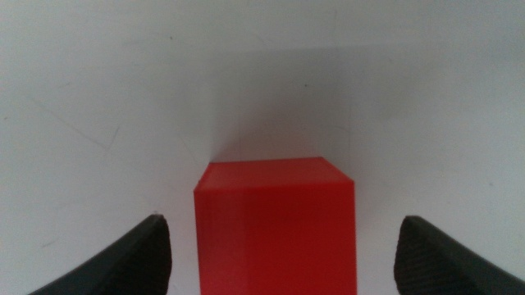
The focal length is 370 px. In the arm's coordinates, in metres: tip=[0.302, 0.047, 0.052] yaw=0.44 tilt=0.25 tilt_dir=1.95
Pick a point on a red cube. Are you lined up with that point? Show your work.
Red cube: pixel (275, 225)
Where the gripper would land: (283, 245)
Offset right in the picture ≈ -0.002 m
Offset up in the picture ≈ 0.008 m
Picture right, in the arm's axes = (cos(yaw), sin(yaw)) = (cos(0.44), sin(0.44)) = (0.905, 0.426)
Picture up, in the arm's axes = (-sin(yaw), cos(yaw)) = (-0.426, 0.905)
Move = offset right × picture right + offset up × picture up = -0.002 × (0.905, 0.426) + 0.008 × (-0.426, 0.905) = (-0.005, 0.006) m
Goal = tip + move = (0.302, 0.047) + (-0.005, 0.006) = (0.297, 0.053) m
Length of the move = √((-0.005)² + 0.006²) = 0.008 m
Lined up (within 0.02 m)? 0.008 < 0.02, so yes
